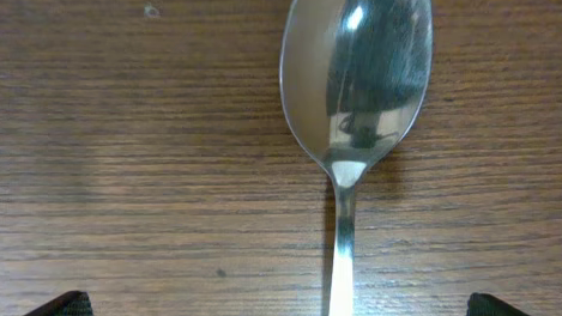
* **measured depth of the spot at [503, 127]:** 12 centimeters
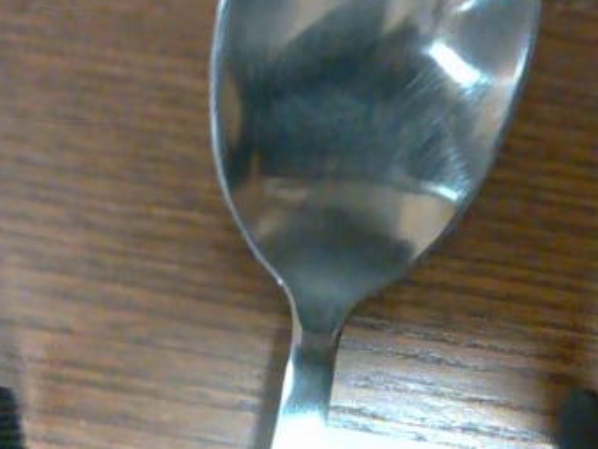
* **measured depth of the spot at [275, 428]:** 10 centimeters
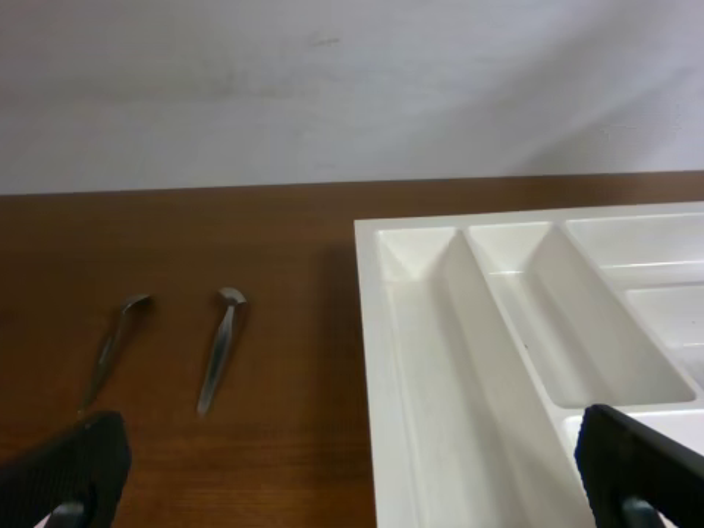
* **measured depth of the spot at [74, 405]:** 32 centimeters
